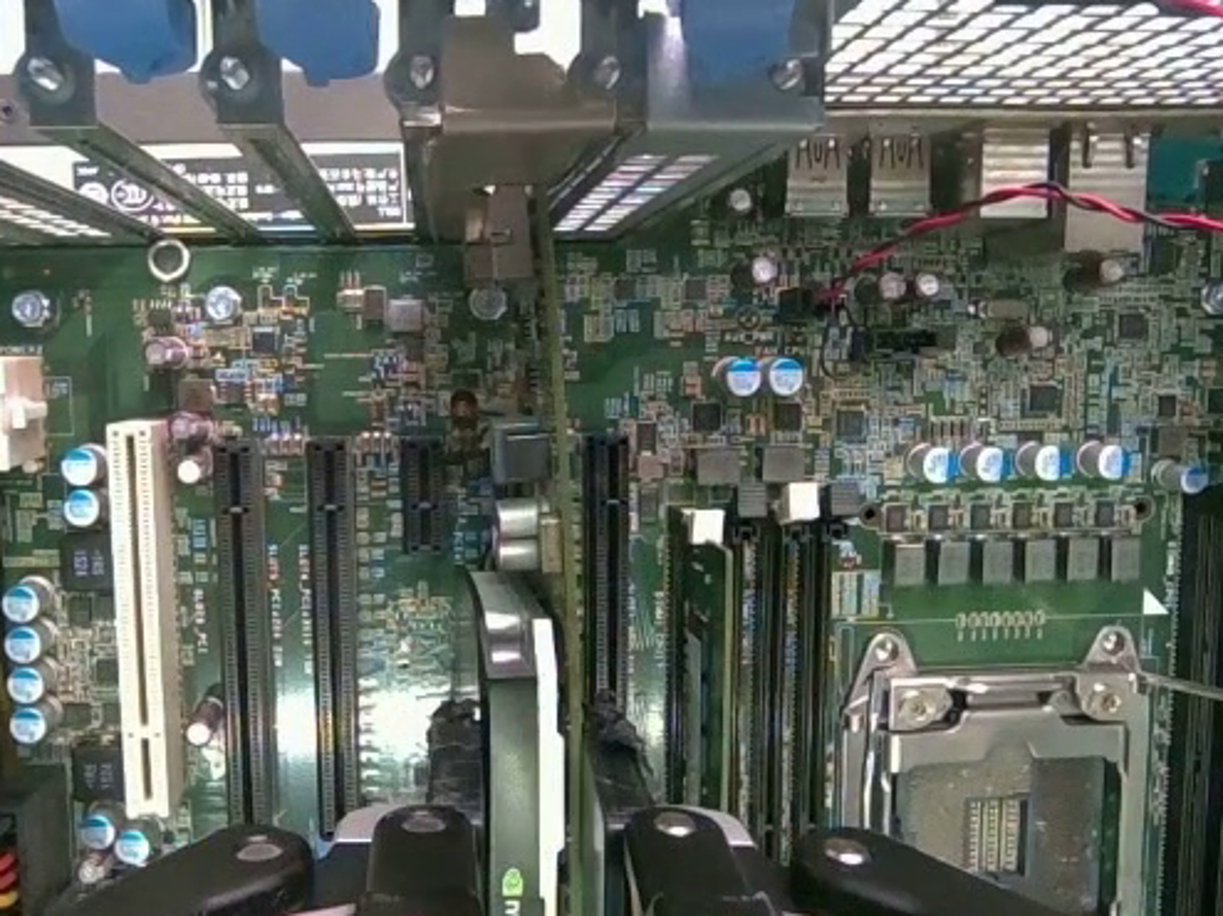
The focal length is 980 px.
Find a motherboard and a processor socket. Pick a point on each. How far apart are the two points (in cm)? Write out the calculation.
Motherboard: pixel (857, 521), depth ≈ 22.5 cm
Processor socket: pixel (1006, 771), depth ≈ 23.1 cm
Gap in the image plane ≈ 7.2 cm
Depth gap = 23.1 - 22.5 = 0.6 cm
Total distance = √(gap in the image plane² + depth gap²) = √(7.2² + 0.6²) = 7.2 cm
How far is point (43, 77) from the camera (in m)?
0.10
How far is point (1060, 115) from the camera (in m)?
0.18
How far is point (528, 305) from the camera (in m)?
0.22
